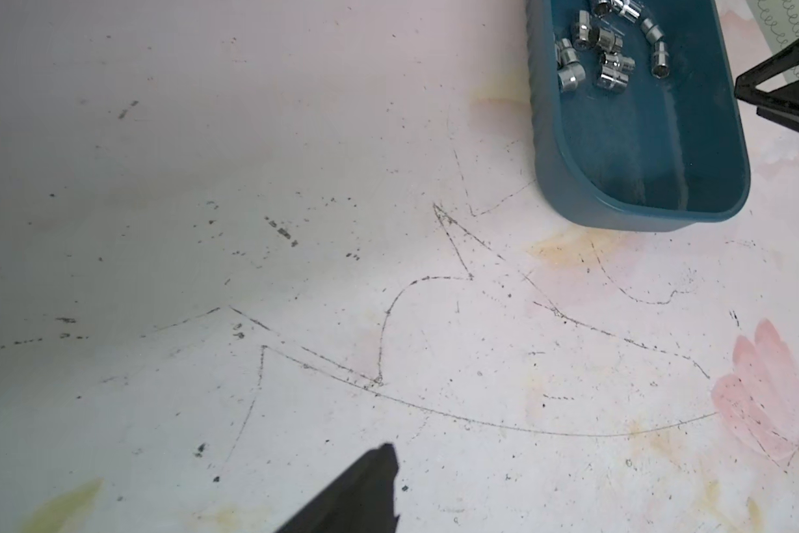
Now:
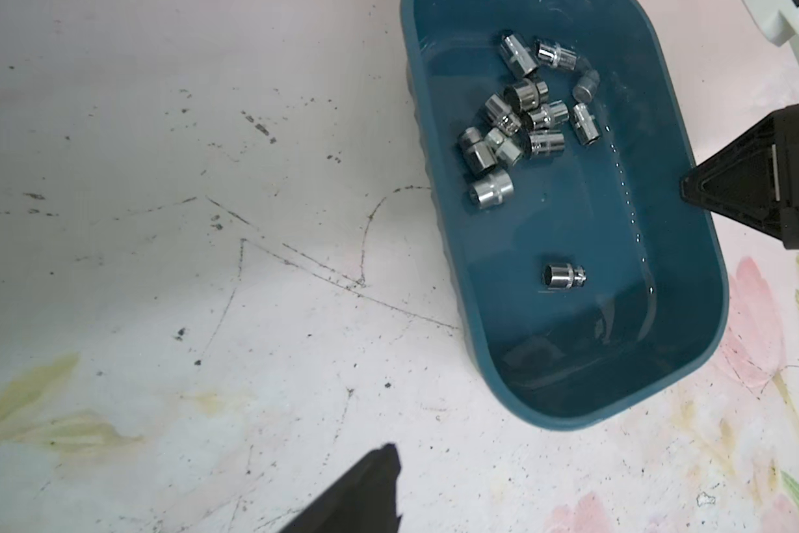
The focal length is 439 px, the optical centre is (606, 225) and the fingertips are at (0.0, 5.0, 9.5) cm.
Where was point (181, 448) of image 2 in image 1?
out of view
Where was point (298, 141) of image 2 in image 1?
[319, 242]
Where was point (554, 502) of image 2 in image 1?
out of view
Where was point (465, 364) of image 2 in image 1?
[482, 459]
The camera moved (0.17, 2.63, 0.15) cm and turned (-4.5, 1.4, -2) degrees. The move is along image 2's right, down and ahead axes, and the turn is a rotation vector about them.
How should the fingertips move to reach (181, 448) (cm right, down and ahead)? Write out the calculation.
Match in image 1: out of view, so can't triangulate
Depth ≈ 18.5 cm
Right of the camera ≈ -18.0 cm
Down from the camera ≈ 8.9 cm
Offset = (right, down, depth) - fingertips = (-18.0, 8.9, 18.5) - (0.0, 5.0, 9.5) = (-18.0, 3.9, 9.0) cm
Between the fingers? no
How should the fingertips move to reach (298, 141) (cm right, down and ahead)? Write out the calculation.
Match in image 1: (319, 242)
Lens distortion: small, but non-square pixels can throw off triangulation
Depth ≈ 23.3 cm
Right of the camera ≈ -16.3 cm
Down from the camera ≈ -4.2 cm
Offset = (right, down, depth) - fingertips = (-16.3, -4.2, 23.3) - (0.0, 5.0, 9.5) = (-16.3, -9.2, 13.8) cm
Between the fingers? no
